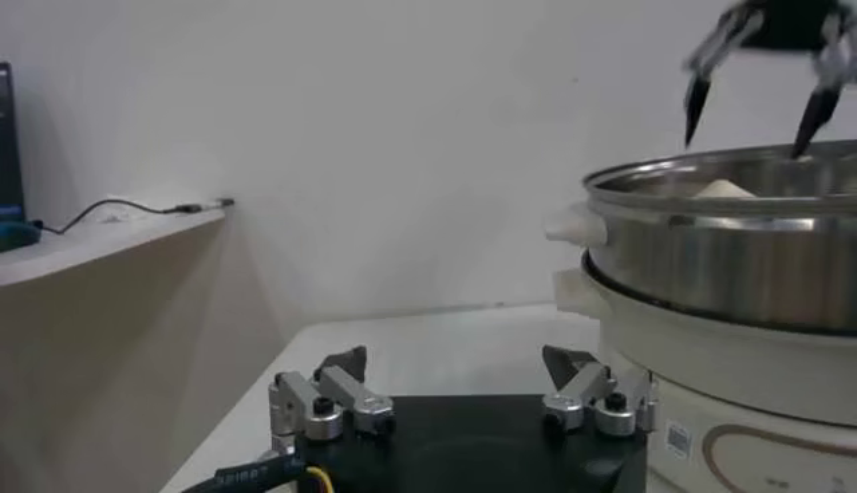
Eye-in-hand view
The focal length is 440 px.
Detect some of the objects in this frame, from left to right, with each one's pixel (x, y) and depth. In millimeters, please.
1. black monitor: [12, 208]; 669 mm
2. white electric steamer pot: [730, 277]; 249 mm
3. stainless steel steamer basket: [761, 236]; 232 mm

